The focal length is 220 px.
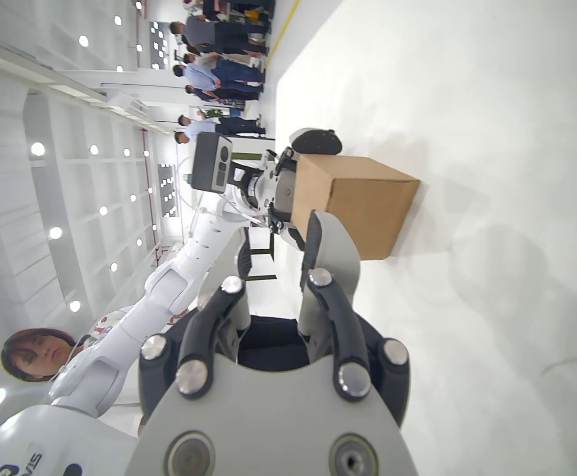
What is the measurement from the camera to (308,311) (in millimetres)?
84

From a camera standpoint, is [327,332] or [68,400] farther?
[68,400]

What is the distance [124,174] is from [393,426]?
24.125ft

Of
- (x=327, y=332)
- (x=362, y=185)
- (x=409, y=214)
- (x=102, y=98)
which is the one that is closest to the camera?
(x=327, y=332)

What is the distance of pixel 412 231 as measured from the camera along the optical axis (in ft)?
0.62

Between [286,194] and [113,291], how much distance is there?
684.2 centimetres

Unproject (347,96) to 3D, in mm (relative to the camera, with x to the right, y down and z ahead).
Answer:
(83, -170, 271)

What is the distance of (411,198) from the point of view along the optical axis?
0.602 feet

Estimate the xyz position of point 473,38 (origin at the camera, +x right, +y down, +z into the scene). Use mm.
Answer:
(127, -126, 125)

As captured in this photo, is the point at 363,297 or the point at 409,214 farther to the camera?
the point at 363,297

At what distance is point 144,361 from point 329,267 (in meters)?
0.07

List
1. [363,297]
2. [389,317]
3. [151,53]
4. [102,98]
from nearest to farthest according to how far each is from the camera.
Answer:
1. [389,317]
2. [363,297]
3. [102,98]
4. [151,53]

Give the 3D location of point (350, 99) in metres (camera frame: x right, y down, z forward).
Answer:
(0.084, -0.164, 0.266)

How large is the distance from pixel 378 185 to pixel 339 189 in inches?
1.32

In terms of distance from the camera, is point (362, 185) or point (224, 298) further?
point (362, 185)

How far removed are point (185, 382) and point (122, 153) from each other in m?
7.37

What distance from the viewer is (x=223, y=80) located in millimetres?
2745

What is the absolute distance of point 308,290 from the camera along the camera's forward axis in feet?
0.28

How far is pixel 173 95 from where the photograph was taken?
14.552ft

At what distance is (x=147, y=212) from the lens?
656.2cm

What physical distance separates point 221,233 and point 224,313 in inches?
14.33

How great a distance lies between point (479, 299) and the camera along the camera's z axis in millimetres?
135

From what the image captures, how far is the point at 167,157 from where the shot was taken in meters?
6.35
